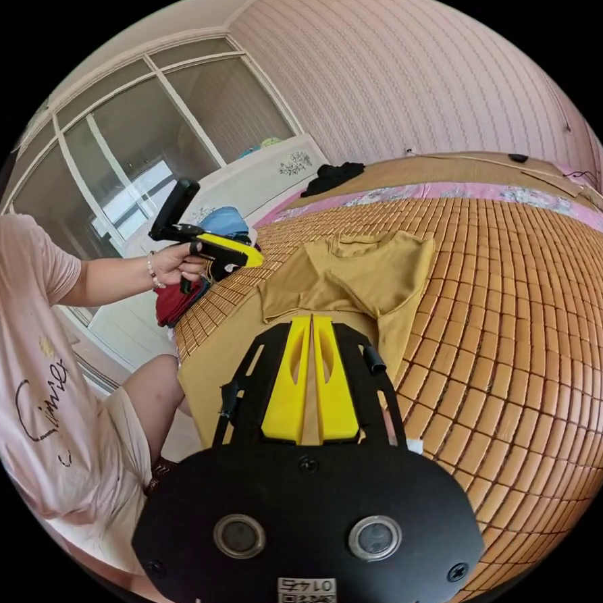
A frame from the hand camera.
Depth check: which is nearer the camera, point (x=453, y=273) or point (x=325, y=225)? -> point (x=453, y=273)
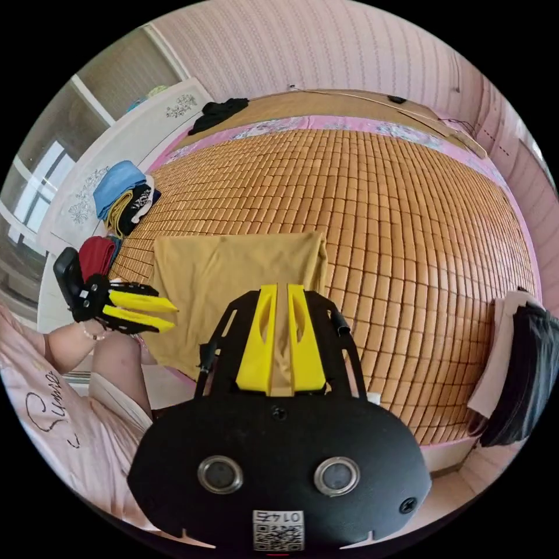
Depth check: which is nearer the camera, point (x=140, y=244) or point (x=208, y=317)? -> point (x=208, y=317)
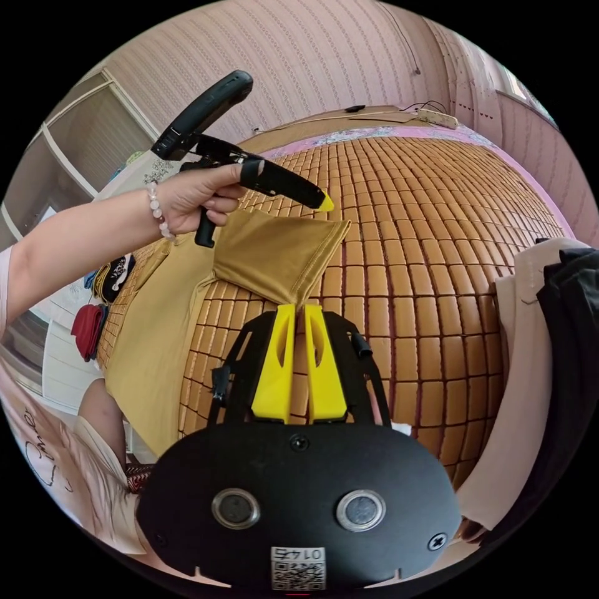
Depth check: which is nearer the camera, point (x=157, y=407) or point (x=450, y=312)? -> point (x=450, y=312)
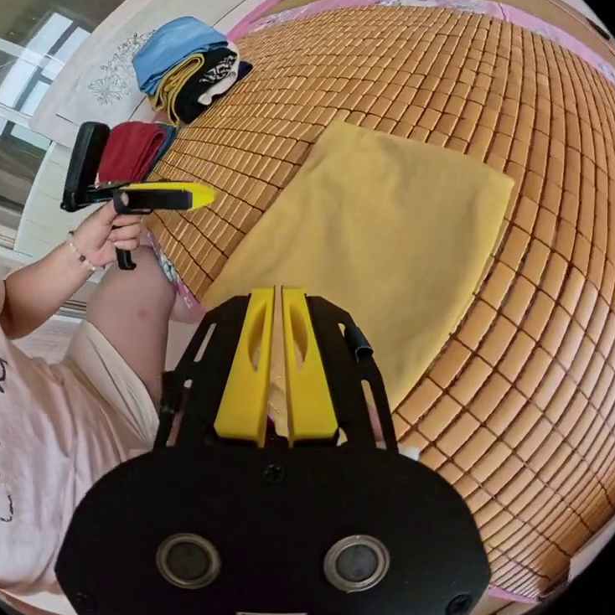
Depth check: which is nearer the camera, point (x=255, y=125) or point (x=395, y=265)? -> point (x=395, y=265)
